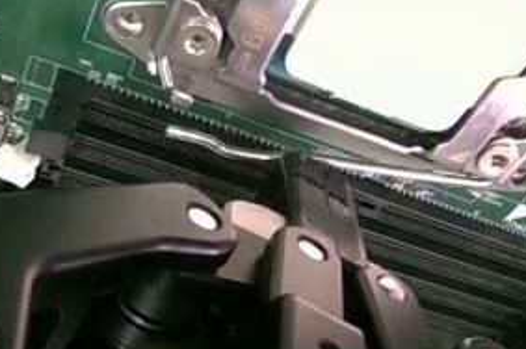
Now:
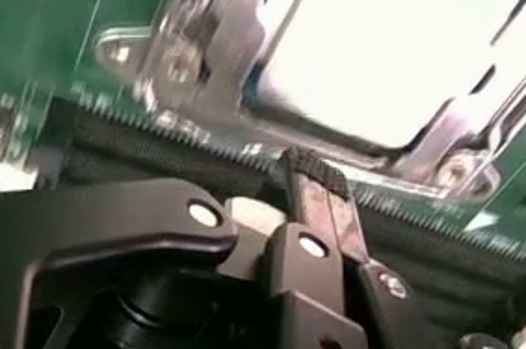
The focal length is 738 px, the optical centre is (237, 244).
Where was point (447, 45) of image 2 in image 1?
[498, 18]
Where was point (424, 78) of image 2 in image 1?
[471, 56]
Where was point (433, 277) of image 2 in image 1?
[467, 271]
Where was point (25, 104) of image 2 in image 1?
[27, 80]
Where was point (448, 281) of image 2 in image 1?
[483, 275]
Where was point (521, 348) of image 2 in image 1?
out of view
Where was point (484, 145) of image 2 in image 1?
out of view
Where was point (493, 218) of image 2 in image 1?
out of view
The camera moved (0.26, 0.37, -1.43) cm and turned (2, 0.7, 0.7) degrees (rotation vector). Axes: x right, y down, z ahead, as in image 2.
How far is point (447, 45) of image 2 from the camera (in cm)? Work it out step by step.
In image 1: (498, 18)
Lens distortion: small
With the camera's turn undone = (498, 18) rotated by (-2, -0.7, -0.7) degrees = (483, 44)
Parallax in x = 483 - 447 = 36 px
Pixels from centre = 483 - 237 = 246 px
Depth = (focal length · move right - pixels from centre · move ahead) / parallax = (738 · 0.26 - 246 · (-1.43)) / 36 = (191.88 - (-351.78)) / 36 = 543.66 / 36 = 15.1 cm
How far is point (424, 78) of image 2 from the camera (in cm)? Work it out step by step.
In image 1: (471, 56)
Lens distortion: small
With the camera's turn undone = (471, 56) rotated by (-2, -0.7, -0.7) degrees = (457, 81)
Parallax in x = 457 - 424 = 33 px
Pixels from centre = 457 - 237 = 220 px
Depth = (focal length · move right - pixels from centre · move ahead) / parallax = (738 · 0.26 - 220 · (-1.43)) / 33 = (191.88 - (-314.6)) / 33 = 506.48 / 33 = 15.3 cm
